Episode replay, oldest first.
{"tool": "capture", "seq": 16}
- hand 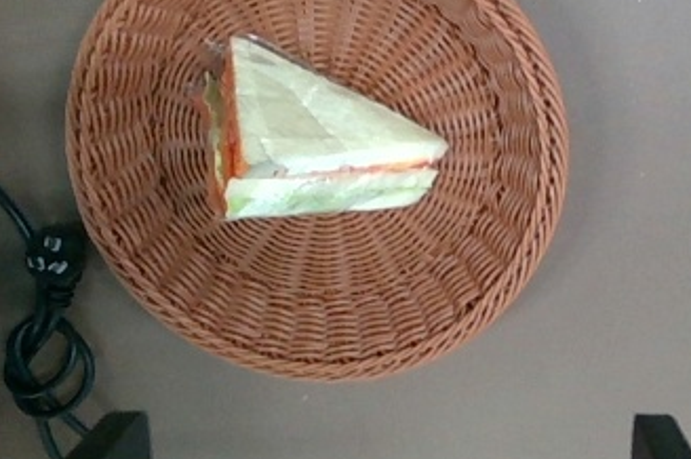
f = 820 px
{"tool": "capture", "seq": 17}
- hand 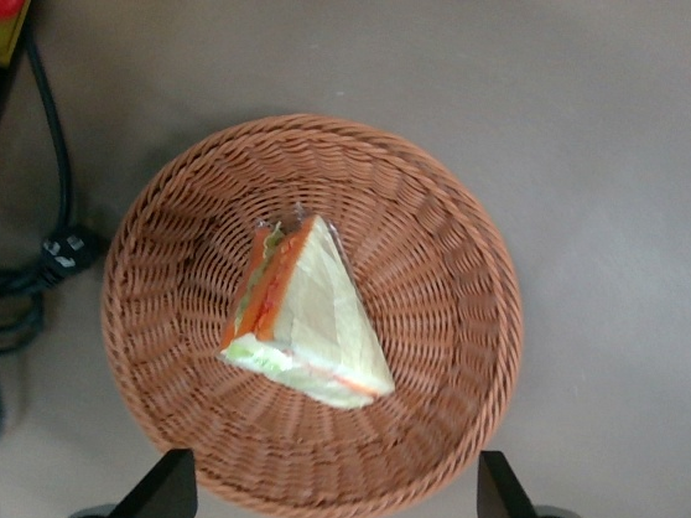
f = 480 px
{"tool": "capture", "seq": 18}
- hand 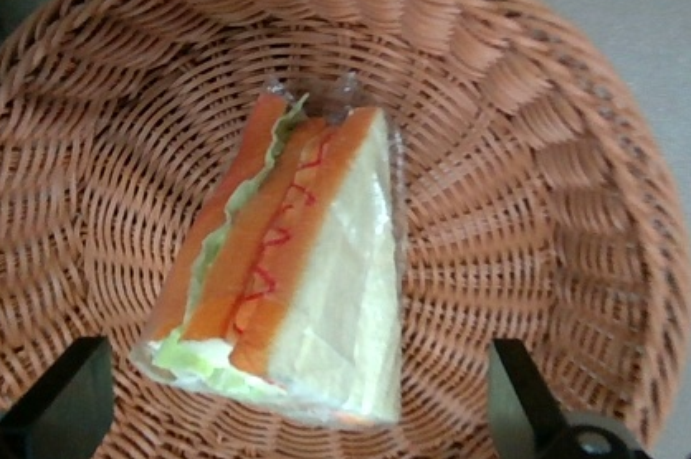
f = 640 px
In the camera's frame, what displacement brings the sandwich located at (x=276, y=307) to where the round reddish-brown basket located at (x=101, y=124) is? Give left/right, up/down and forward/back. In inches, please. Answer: Left: 3.5 in; up: 2.1 in; forward: 4.3 in
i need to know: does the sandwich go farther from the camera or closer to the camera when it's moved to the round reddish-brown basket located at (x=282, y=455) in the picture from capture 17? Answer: Farther
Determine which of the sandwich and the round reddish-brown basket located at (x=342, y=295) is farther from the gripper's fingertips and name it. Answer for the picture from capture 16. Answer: The round reddish-brown basket
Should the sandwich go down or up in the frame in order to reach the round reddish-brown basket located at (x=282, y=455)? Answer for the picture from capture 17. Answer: Down
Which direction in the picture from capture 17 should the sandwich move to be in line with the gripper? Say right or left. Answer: Right
